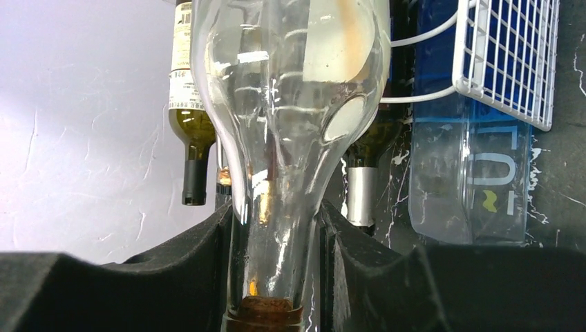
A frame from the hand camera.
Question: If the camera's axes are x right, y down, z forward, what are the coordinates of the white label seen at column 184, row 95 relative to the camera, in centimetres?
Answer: (-12.7, -8.6, 34.6)

